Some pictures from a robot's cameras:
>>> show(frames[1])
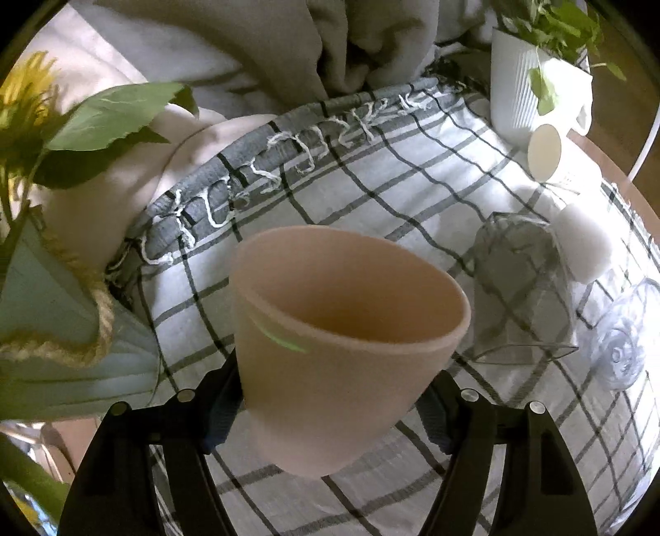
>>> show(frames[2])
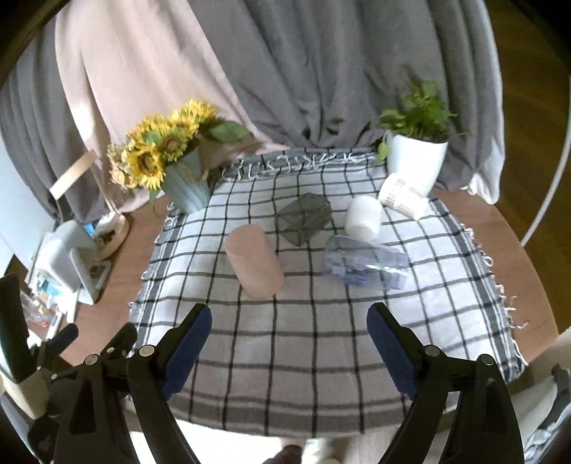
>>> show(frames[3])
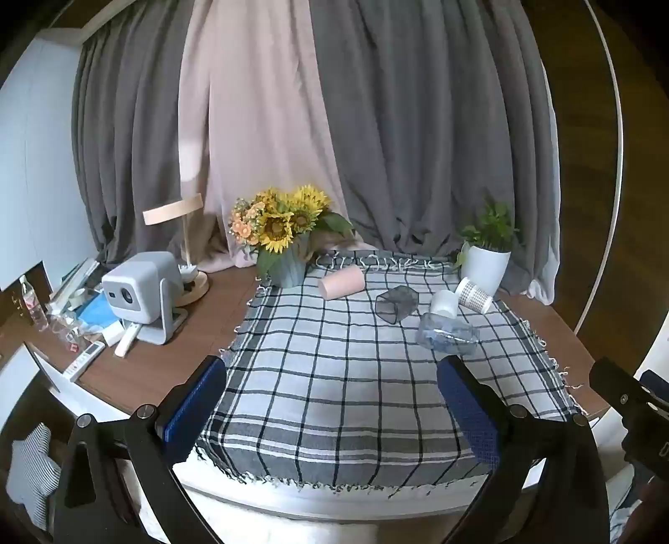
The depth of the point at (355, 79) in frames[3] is fifty-two centimetres.
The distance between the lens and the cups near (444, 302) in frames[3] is fifty-four centimetres.
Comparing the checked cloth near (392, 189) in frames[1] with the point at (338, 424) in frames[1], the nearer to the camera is the point at (338, 424) in frames[1].
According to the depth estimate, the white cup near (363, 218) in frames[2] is thirty-five centimetres from the camera.
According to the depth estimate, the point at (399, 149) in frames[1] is twenty-four centimetres from the camera.
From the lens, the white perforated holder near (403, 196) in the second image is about thirty-eight centimetres away.
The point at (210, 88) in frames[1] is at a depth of nineteen centimetres.
